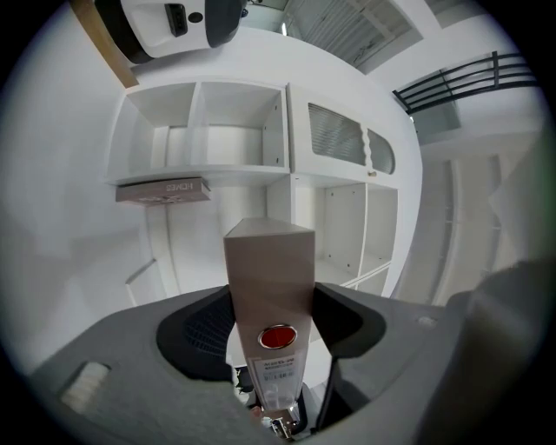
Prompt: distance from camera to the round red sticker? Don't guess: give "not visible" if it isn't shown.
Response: 7.9 cm

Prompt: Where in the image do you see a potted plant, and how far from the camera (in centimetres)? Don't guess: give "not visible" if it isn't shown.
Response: not visible

